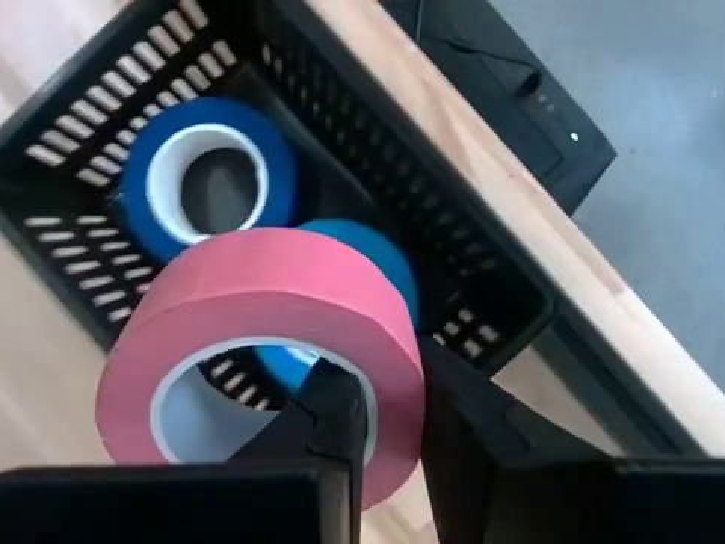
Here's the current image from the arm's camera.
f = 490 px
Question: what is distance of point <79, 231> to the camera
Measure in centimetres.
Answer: Around 16.5 cm.

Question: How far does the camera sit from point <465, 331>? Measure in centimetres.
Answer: 16.5 cm from the camera.

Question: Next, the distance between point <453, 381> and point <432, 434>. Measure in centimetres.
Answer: 1.1 cm or so.

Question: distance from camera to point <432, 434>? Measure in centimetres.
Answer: It's roughly 8.6 cm from the lens.

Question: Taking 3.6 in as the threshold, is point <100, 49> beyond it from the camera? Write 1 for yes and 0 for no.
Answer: 1

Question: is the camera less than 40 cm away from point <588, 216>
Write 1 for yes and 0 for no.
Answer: 0

